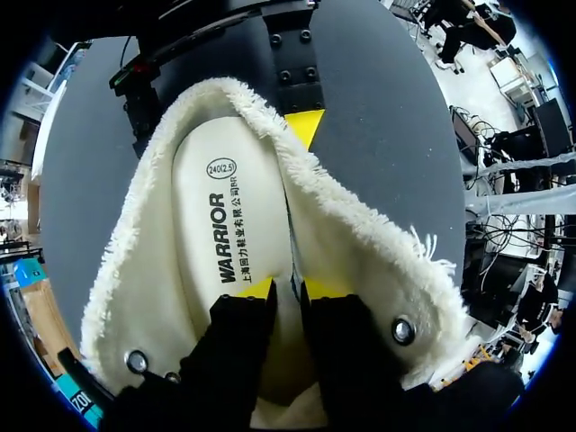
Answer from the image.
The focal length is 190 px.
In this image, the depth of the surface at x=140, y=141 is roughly 8.7 centimeters.
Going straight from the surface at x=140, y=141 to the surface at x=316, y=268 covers 12.9 centimeters.
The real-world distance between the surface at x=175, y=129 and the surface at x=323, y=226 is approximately 8.5 centimeters.
